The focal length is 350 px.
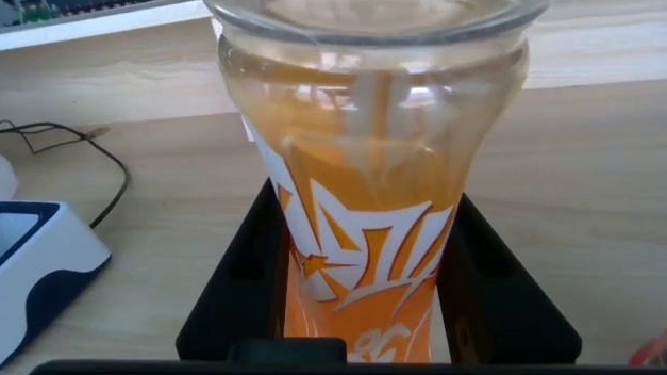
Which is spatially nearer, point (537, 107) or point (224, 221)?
point (224, 221)

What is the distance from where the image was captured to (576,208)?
26.7 cm

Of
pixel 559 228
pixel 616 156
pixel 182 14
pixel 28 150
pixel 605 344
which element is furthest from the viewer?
pixel 28 150

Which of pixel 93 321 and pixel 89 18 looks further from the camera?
pixel 89 18

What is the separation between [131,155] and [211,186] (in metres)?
0.189

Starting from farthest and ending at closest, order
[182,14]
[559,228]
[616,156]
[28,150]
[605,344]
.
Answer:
[28,150] → [182,14] → [616,156] → [559,228] → [605,344]

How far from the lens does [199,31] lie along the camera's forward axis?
0.473 m

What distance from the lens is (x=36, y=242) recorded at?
0.251 meters

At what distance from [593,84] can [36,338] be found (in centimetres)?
58.6

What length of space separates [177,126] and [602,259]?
1.785 feet

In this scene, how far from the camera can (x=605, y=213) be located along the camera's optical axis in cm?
25.9

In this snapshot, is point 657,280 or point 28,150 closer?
point 657,280

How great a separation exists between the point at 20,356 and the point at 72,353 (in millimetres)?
41

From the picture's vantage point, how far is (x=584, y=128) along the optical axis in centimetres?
34.8

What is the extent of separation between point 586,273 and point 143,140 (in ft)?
1.824

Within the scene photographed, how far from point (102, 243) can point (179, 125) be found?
0.288 meters

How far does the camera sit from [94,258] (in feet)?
0.955

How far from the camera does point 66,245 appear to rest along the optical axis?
270mm

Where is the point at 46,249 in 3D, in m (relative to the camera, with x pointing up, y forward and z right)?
(-0.046, 0.257, -0.212)

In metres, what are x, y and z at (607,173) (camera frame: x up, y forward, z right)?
(0.012, 0.292, 0.231)

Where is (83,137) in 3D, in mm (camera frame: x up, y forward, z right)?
(83, 582, -417)

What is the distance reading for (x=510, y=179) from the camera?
1.006 ft

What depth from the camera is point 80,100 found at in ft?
1.986
